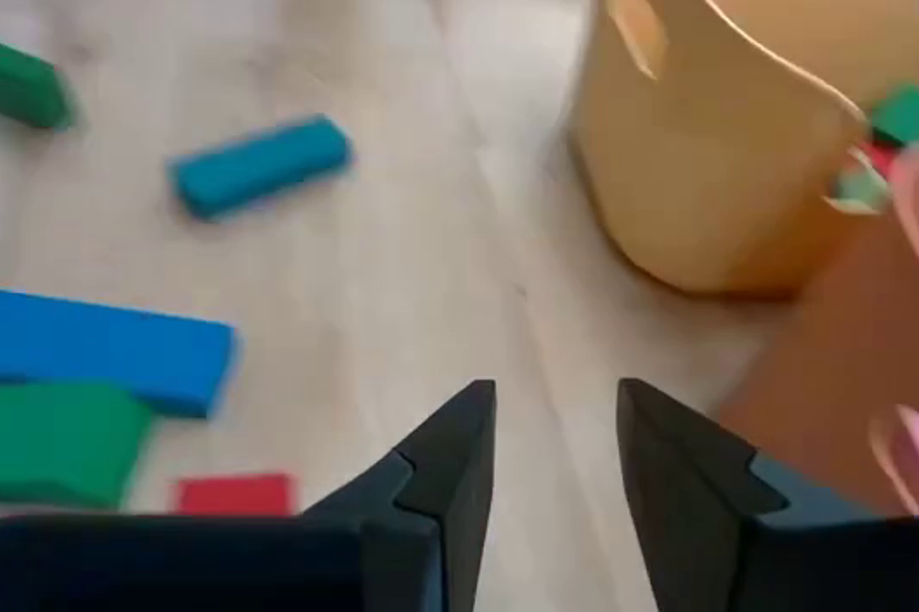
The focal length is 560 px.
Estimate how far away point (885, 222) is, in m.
0.138
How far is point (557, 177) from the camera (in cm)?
29.4
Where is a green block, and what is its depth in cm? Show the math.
Pixel: (40, 439)
Edges: (47, 384), (47, 501)
Apparent size = 501 − 384 = 117 px
True size ≈ 3.2 cm
Distance = focal length × true size ÷ apparent size = 560 × 3.2 ÷ 117 = 15.3 cm
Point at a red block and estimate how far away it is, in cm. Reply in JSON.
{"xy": [241, 496], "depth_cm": 14.9}
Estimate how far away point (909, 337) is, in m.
0.130
